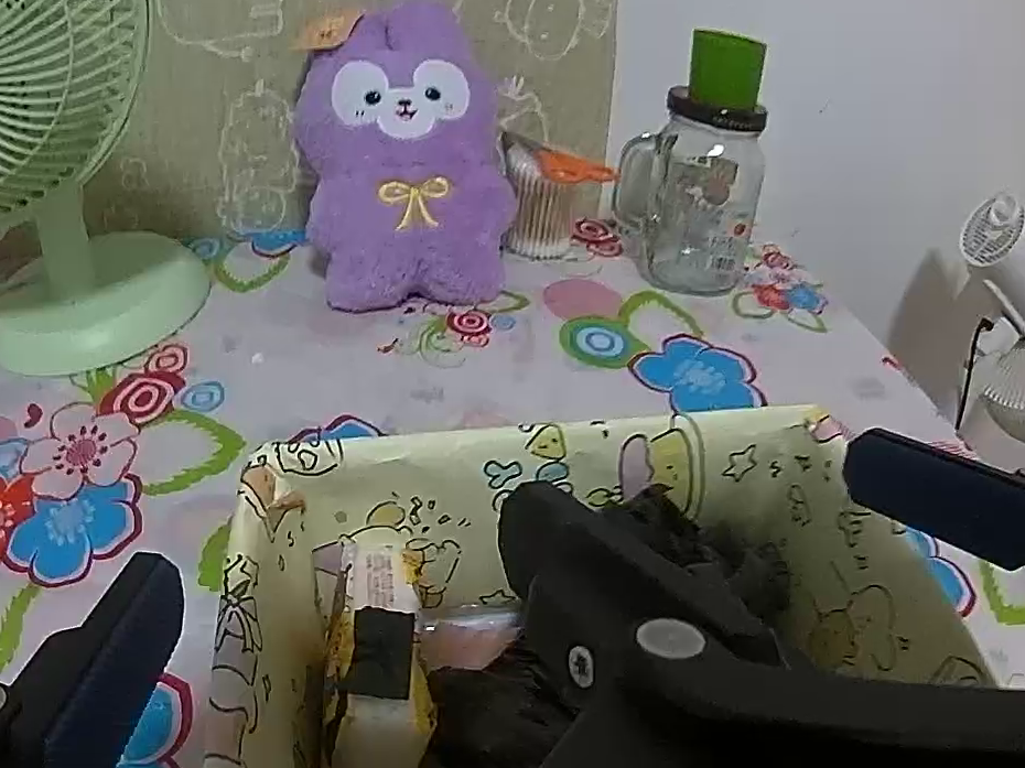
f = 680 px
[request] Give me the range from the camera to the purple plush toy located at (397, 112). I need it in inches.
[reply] About 16.1 in.
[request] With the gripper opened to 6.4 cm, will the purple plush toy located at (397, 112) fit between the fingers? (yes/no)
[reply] No.
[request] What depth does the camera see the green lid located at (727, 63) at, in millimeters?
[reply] Roughly 374 mm from the viewpoint.
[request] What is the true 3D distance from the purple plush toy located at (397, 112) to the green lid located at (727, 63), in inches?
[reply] About 8.7 in apart.
